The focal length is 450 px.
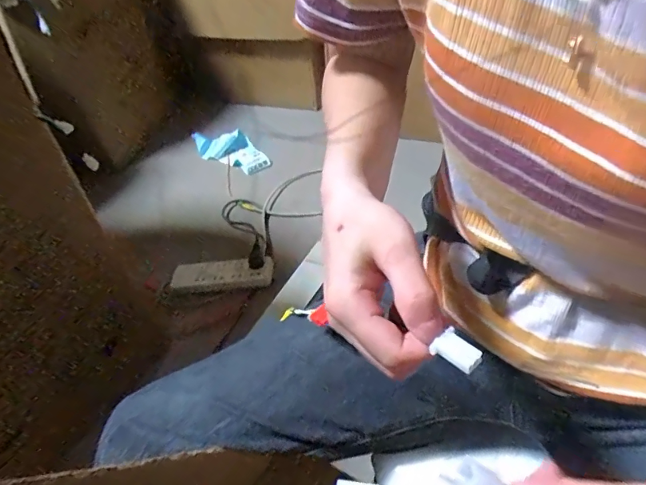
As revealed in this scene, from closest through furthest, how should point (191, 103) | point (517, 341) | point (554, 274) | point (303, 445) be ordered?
point (554, 274) → point (517, 341) → point (303, 445) → point (191, 103)

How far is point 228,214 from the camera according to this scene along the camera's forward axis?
3.921 feet

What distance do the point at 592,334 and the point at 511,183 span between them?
136 millimetres

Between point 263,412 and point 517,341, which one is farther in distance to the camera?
point 263,412

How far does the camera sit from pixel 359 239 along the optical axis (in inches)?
8.67

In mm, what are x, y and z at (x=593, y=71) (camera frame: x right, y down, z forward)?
(119, -75, 196)

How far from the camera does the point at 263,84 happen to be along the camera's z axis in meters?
1.67

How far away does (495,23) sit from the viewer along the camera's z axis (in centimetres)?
21.2

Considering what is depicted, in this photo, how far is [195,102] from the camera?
4.738 feet

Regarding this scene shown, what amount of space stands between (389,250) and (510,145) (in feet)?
0.30

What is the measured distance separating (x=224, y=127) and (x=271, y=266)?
68.9cm

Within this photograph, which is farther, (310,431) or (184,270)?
(184,270)

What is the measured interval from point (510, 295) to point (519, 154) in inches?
5.28

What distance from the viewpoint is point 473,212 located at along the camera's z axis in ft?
1.08

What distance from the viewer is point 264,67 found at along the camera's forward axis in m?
1.65

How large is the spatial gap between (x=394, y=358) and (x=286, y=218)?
3.285 feet

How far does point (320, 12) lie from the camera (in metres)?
0.32

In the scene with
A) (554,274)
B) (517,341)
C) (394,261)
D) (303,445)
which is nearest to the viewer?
(394,261)

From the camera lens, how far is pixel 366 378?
404 mm

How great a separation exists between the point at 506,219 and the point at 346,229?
0.12 meters

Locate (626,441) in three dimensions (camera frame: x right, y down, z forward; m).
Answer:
(0.219, 0.143, 0.321)

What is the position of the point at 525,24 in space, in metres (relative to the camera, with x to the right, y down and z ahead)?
(0.093, -0.100, 0.204)

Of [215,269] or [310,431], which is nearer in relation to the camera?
[310,431]
